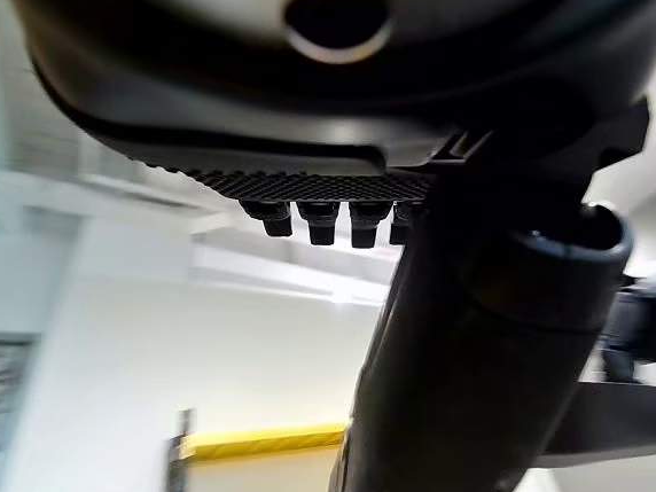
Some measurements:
**Question:** i need the depth for the spot at pixel [366, 445]
I need it in cm. Reply in plain English.
**Answer:** Roughly 8.6 cm from the viewpoint.

**Question:** which is nearer, the spot at pixel [374, 432] or the spot at pixel [591, 443]
Reply in plain English.
**Answer:** That's the spot at pixel [374, 432].

**Question:** Compute the depth of the spot at pixel [465, 146] in camera coordinates. I need it in cm. Reply in plain English.
**Answer:** Around 5.9 cm.

**Question:** Give me the range from the camera to the spot at pixel [617, 452]. I need it in cm. Reply in plain English.
**Answer:** 19.4 cm or so.

**Question:** Between the spot at pixel [617, 452] and the spot at pixel [591, 443], how far is it (cm)? Reply in plain English.
**Answer:** The distance is about 3.4 cm.

**Question:** Please determine how far apart the spot at pixel [465, 146] and the spot at pixel [608, 395] are. I need it in cm. Reply in plain English.
**Answer:** approx 22.6 cm

**Question:** Say the depth of the spot at pixel [608, 395]. I need it in cm. Reply in plain English.
**Answer:** It's roughly 19.5 cm from the lens.

**Question:** Check whether the distance from the camera to the spot at pixel [428, 138] exceeds 14 cm.
**Answer:** nope

